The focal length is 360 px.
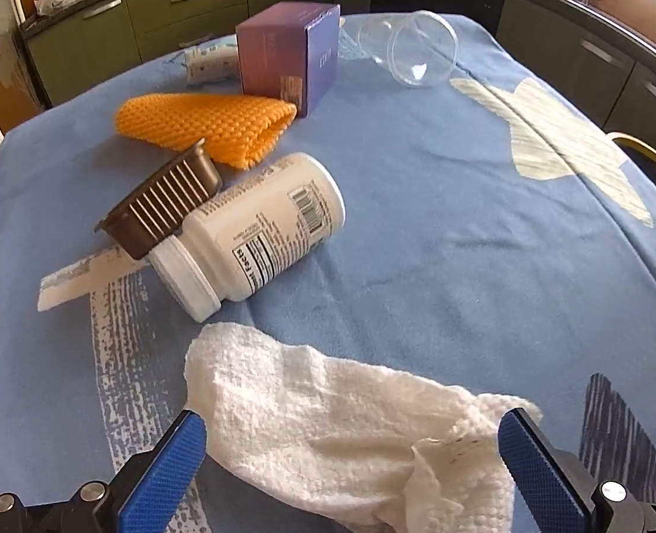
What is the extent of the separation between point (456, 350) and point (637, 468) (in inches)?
4.90

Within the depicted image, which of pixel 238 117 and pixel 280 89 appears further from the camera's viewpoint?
pixel 280 89

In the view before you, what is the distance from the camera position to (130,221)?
0.14 metres

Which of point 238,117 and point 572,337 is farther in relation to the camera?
point 238,117

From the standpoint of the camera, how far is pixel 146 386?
0.14 metres

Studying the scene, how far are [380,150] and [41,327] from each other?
0.24 metres

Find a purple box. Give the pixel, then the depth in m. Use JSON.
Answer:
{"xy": [288, 55], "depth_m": 0.219}

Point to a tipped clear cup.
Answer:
[410, 49]

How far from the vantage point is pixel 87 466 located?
0.12 metres

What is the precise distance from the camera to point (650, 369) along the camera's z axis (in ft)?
0.47

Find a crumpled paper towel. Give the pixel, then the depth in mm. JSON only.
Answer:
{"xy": [344, 446], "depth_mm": 116}

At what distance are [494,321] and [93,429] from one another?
0.661 feet

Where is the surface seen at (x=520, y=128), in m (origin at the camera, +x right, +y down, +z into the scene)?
(0.164, -0.127, 0.270)

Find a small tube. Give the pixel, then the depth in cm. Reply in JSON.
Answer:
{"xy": [210, 61], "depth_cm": 28.1}

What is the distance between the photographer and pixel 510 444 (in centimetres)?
8.8

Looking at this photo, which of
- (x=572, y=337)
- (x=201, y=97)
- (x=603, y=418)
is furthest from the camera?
(x=201, y=97)

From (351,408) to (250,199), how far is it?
91 mm

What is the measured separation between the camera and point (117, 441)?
0.13 meters

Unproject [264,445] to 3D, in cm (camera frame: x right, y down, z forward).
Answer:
(-2.4, 6.3, 11.7)

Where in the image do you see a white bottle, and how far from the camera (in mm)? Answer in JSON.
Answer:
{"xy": [250, 235], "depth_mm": 140}

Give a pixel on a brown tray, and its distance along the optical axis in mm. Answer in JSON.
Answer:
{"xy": [163, 200], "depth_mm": 147}

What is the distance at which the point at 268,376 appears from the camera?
134 millimetres

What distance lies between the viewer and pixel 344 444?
0.382ft
